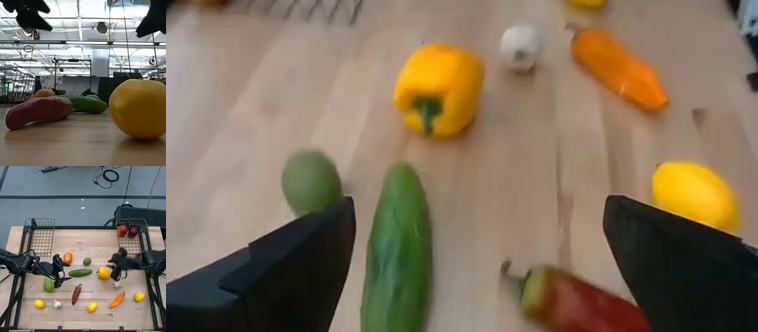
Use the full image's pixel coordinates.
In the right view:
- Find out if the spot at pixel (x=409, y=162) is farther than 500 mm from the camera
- no
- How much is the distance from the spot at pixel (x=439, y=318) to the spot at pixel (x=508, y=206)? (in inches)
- around 4.3 in
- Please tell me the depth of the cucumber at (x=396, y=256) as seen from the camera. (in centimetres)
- around 26.3 cm
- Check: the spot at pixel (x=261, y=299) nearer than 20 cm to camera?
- yes
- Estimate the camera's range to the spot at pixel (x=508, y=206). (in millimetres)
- around 336 mm
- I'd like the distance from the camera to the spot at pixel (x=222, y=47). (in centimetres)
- around 43.3 cm
